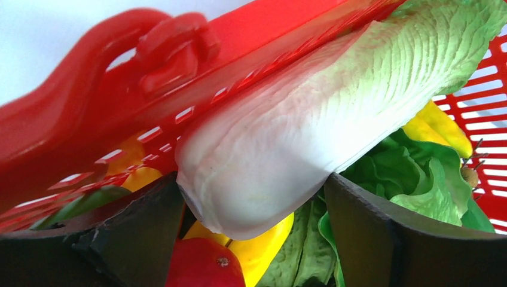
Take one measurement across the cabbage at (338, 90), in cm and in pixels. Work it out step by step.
Physical span ≈ 6.0 cm
Edges: (315, 51), (372, 146)
Span in the image = √((372 - 315)² + (146 - 51)²) = 111 px
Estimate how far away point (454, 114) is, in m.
0.30
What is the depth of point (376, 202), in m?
0.10
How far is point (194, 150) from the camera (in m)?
0.12
